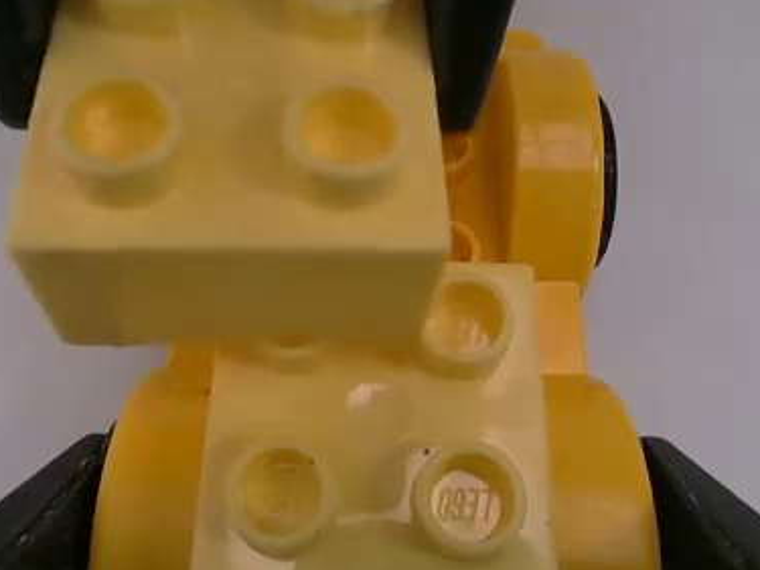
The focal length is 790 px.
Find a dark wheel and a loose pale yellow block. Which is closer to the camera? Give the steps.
Dark wheel: at (609, 187), depth ≈ 10.3 cm
Loose pale yellow block: at (236, 230), depth ≈ 5.9 cm
Depths: 5.9 < 10.3
Answer: loose pale yellow block
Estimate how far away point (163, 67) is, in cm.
6.5
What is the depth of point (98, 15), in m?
0.066
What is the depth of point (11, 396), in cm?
11.3
